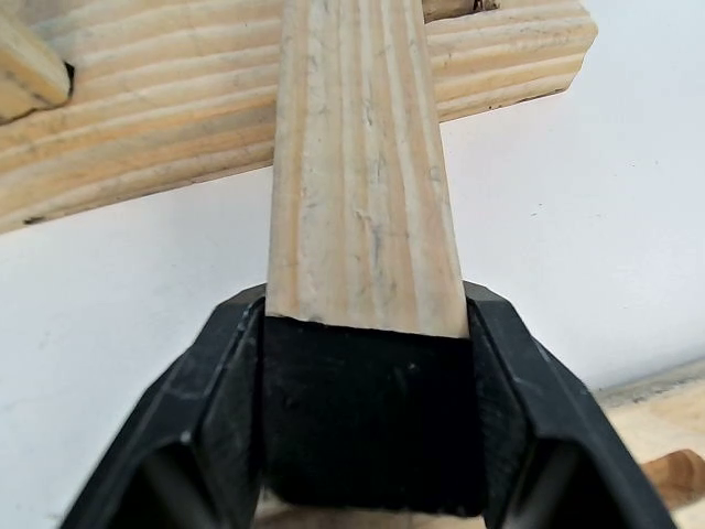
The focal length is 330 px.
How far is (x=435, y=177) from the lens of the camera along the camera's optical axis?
8.3cm

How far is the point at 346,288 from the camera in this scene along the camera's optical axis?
7.2 centimetres

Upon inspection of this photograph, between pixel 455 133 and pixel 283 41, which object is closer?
pixel 283 41

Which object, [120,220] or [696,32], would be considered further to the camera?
[696,32]

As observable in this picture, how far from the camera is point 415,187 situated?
0.081 meters

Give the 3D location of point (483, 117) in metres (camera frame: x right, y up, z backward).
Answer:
(0.050, 0.064, -0.137)

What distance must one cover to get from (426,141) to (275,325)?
59 mm

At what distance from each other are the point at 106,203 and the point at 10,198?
2.8 cm

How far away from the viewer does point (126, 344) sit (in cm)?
10.5

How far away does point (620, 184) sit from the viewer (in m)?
0.128

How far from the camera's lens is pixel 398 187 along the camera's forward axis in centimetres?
8.1

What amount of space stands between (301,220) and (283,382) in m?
0.036

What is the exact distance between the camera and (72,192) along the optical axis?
0.116 m

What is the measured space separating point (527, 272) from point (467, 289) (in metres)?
0.047

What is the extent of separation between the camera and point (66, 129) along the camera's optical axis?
0.108 metres

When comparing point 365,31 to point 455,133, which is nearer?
point 365,31

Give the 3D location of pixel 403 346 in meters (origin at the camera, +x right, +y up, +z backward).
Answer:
(0.009, -0.015, -0.070)

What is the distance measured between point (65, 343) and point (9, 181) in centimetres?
5.7

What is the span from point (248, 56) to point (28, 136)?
0.250 feet

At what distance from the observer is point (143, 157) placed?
11.4 cm

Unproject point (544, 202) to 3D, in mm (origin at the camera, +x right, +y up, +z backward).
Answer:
(68, 27, -124)
